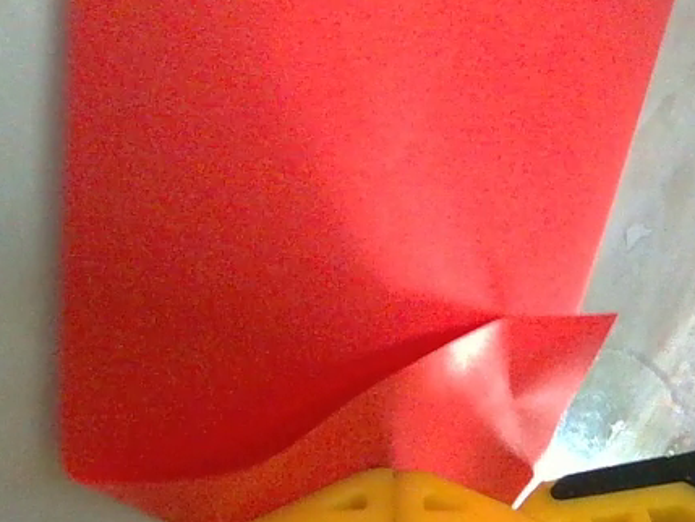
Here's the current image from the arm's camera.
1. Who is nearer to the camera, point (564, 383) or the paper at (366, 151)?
In the comparison between point (564, 383) and the paper at (366, 151), the closer to the camera is the paper at (366, 151).
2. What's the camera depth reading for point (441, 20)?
The range from the camera to point (441, 20) is 6.9cm.
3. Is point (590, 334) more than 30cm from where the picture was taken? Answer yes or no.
No.
